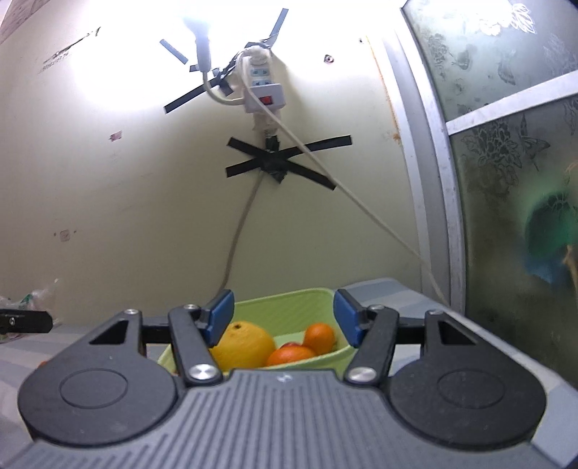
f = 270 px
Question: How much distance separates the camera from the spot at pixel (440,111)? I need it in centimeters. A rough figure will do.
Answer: approx. 38 cm

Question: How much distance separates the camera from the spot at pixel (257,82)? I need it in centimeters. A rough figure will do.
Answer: approx. 41 cm

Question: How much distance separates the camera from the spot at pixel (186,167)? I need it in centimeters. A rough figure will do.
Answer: approx. 47 cm

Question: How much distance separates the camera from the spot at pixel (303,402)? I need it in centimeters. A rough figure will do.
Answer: approx. 5 cm

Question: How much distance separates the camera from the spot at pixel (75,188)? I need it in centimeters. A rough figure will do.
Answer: approx. 47 cm

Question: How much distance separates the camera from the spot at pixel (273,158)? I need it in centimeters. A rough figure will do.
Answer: approx. 47 cm

